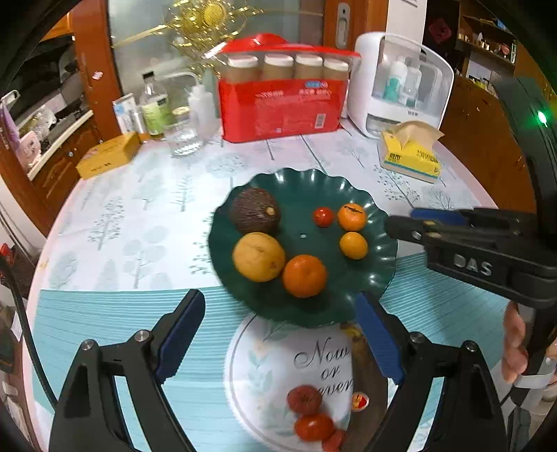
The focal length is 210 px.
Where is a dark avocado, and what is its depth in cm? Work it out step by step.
Location: (254, 211)
Endpoints: (230, 210), (279, 210)
Size in the image = 279 − 230 = 49 px
True size ≈ 5.6 cm
Distance from the camera = focal length × true size / size in the image = 210 × 5.6 / 49 = 24.0 cm
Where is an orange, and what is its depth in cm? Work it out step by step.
Location: (304, 275)
Endpoints: (282, 276), (327, 276)
Size in the image = 327 − 282 = 45 px
True size ≈ 4.6 cm
Distance from the camera = focal length × true size / size in the image = 210 × 4.6 / 45 = 21.5 cm
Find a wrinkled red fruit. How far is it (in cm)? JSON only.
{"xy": [304, 399], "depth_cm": 14.8}
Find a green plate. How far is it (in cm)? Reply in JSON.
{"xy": [298, 192], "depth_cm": 32.4}
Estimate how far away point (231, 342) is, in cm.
20.2
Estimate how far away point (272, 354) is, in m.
0.20
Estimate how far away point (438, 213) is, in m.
0.14
